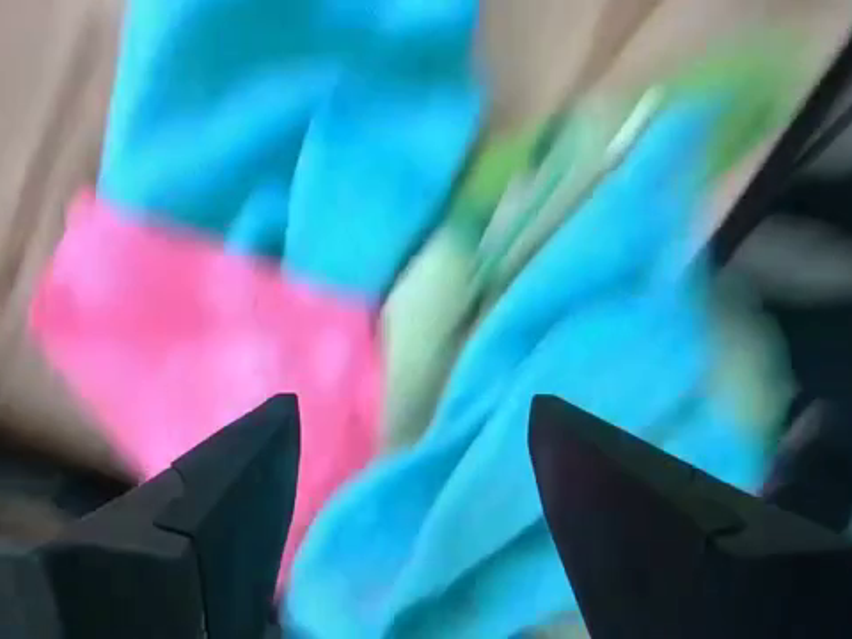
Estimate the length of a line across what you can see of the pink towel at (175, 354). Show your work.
Physical span: about 13.9 cm
Endpoints: (46, 269), (354, 473)
Span in pixels = sqrt((354 - 46)^2 + (473 - 269)^2) = 369 px
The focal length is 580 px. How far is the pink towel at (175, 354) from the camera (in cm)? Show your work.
Distance = focal length * physical span / span in pixels = 580 * 13.9 / 369 = 21.8 cm
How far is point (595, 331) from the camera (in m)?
0.230
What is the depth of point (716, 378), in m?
0.255
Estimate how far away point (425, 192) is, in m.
0.224
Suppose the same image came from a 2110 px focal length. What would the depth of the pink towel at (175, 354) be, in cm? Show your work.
Distance = focal length * physical span / span in pixels = 2110 * 13.9 / 369 = 79.5 cm
